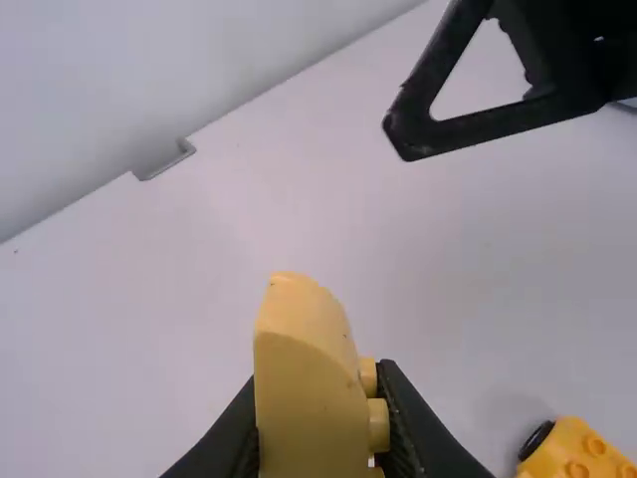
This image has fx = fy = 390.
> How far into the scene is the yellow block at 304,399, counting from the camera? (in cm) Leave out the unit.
7.1
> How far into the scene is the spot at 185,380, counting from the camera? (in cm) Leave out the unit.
25.8
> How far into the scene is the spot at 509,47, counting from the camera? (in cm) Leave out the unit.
46.9
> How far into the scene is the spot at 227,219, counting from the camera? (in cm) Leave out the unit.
34.3
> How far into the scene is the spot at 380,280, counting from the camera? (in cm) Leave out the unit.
29.0
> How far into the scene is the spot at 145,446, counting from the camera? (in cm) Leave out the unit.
23.5
